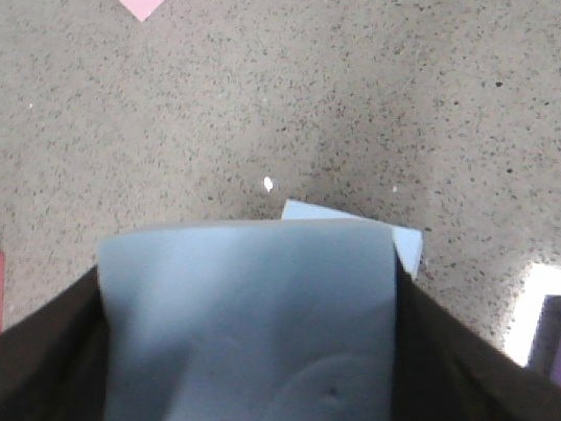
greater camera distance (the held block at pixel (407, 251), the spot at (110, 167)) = spot at (110, 167)
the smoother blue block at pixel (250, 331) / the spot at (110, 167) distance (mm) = 264
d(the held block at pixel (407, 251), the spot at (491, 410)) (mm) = 145
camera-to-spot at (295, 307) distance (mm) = 96
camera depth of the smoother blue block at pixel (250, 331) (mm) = 95
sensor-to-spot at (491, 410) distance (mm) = 72
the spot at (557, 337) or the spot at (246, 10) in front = spot at (557, 337)
